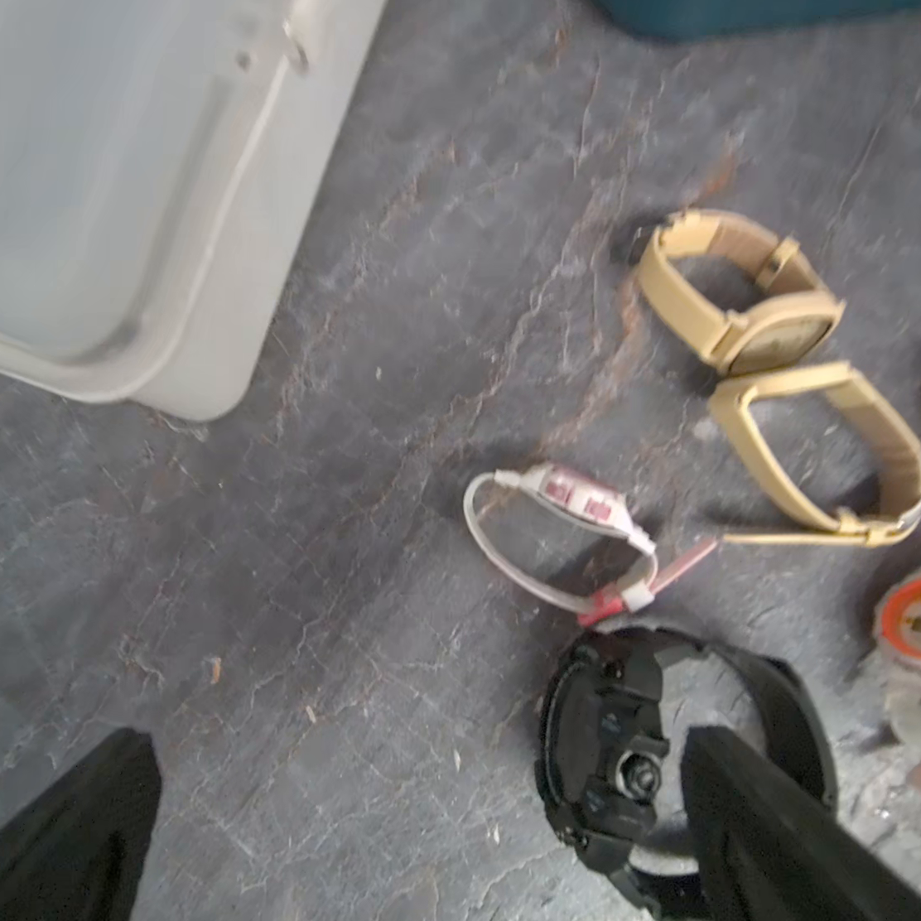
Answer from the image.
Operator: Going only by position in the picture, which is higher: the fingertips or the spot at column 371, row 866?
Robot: The fingertips
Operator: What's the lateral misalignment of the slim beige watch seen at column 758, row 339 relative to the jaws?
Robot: Right: 11.3 centimetres
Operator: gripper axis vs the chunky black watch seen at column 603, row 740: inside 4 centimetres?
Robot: No
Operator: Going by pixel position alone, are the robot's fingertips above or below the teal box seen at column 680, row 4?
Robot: Below
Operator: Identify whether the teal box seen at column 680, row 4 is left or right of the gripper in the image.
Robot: Right
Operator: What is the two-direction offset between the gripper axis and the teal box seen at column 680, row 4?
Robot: Right: 10.2 centimetres, up: 13.4 centimetres
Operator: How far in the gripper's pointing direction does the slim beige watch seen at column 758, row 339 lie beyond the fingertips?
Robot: 11.4 centimetres
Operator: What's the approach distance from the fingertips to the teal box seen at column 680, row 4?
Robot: 19.4 centimetres
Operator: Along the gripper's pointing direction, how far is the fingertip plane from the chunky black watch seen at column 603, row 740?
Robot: 3.5 centimetres
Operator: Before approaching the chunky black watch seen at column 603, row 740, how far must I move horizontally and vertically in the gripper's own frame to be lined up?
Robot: Right: 5.1 centimetres, down: 4.1 centimetres
